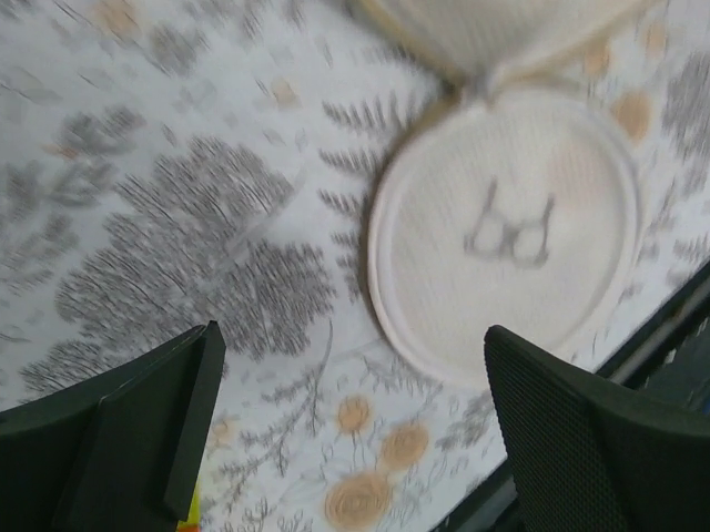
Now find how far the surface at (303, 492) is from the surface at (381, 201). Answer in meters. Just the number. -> 0.159
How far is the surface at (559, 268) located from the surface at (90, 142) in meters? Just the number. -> 0.237
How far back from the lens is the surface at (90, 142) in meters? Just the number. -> 0.184
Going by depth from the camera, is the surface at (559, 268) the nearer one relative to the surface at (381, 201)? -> no
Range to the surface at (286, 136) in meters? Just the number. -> 0.205
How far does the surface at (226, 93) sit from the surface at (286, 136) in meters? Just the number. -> 0.029
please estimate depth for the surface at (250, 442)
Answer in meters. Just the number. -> 0.235
